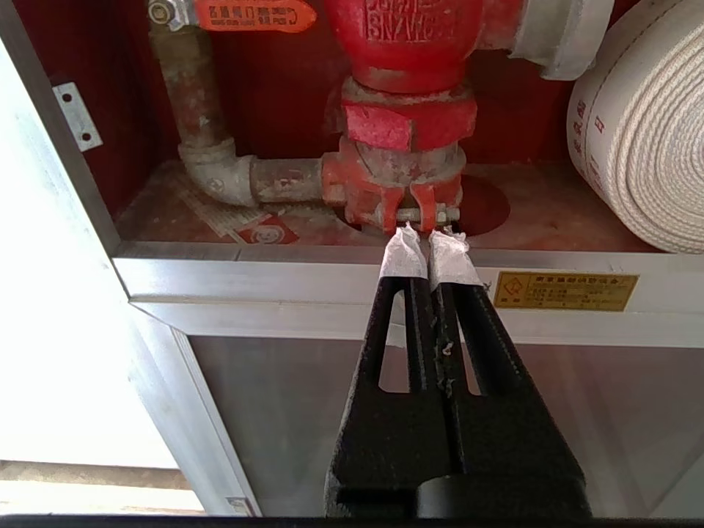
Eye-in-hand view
Query: For my depth test, please say which of pixel column 386, row 37 and pixel column 136, row 468 is the farther object.
Result: Pixel column 136, row 468.
Query: For my depth test, please say which of pixel column 664, row 42 and pixel column 603, row 435 is the farther object.
Result: Pixel column 603, row 435.
Query: For my depth test, please say which of pixel column 593, row 159 and pixel column 649, row 506 is the farther object.
Result: Pixel column 649, row 506.
Query: how far pixel column 386, row 37 from pixel column 603, row 435
Give it in inches.
Result: Approximately 15.3 inches.
Query: how far apart pixel column 649, row 506 and pixel column 136, row 468
Give it in inches.
Result: Approximately 38.0 inches.
Query: What's the range from the camera to pixel column 191, row 206 (inches)?
Result: Approximately 16.3 inches.
Query: How far from pixel column 191, row 206 is pixel column 664, row 42 (inches)?
Result: Approximately 14.1 inches.
